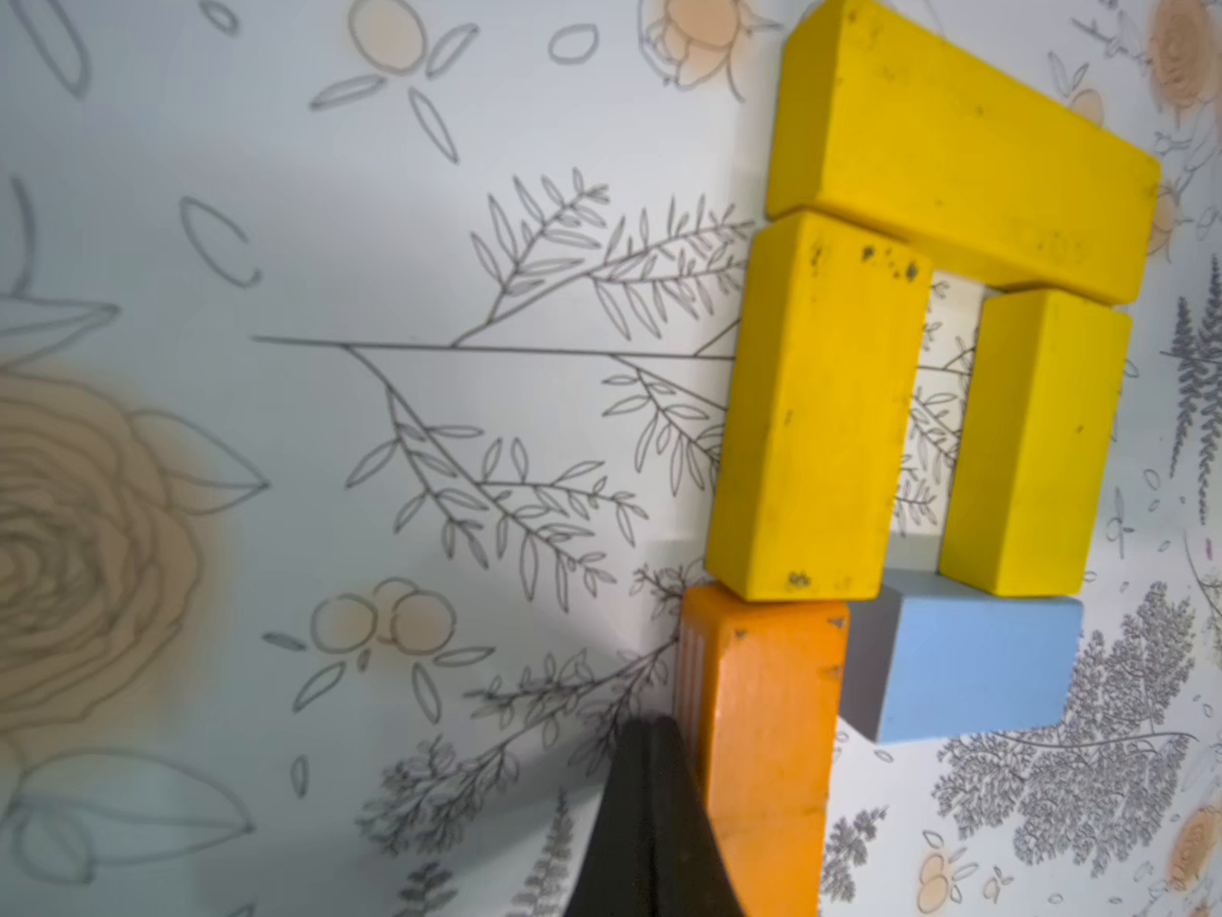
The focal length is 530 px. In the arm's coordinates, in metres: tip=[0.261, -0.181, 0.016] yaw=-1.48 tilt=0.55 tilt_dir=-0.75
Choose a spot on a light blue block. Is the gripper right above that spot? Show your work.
Light blue block: at (959, 657)
Where the gripper would land: (636, 737)
Gap right in the image ≈ 0.063 m
Gap up in the image ≈ 0.008 m
Image right, in the arm's axes = (cos(yaw), sin(yaw)) = (cos(-1.48), sin(-1.48)) = (0.091, -0.996)
Image up, in the arm's axes = (-sin(yaw), cos(yaw)) = (0.996, 0.091)
Move = gap right × image right + gap up × image up = 0.063 × (0.091, -0.996) + 0.008 × (0.996, 0.091) = (0.014, -0.062) m
Goal = tip + move = (0.261, -0.181) + (0.014, -0.062) = (0.275, -0.243) m
Distance to move = √(0.014² + (-0.062)²) = 0.064 m
Lined up (within 0.02 m)? 0.064 ≥ 0.02, so no
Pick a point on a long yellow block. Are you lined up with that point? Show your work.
Long yellow block: at (1048, 364)
Where the gripper would land: (636, 737)
Gap right in the image ≈ 0.084 m
Gap up in the image ≈ 0.064 m
Image right, in the arm's axes = (cos(yaw), sin(yaw)) = (cos(-1.48), sin(-1.48)) = (0.091, -0.996)
Image up, in the arm's axes = (-sin(yaw), cos(yaw)) = (0.996, 0.091)
Move = gap right × image right + gap up × image up = 0.084 × (0.091, -0.996) + 0.064 × (0.996, 0.091) = (0.071, -0.078) m
Goal = tip + move = (0.261, -0.181) + (0.071, -0.078) = (0.332, -0.259) m
Distance to move = √(0.071² + (-0.078)²) = 0.105 m
Lined up (within 0.02 m)? 0.105 ≥ 0.02, so no
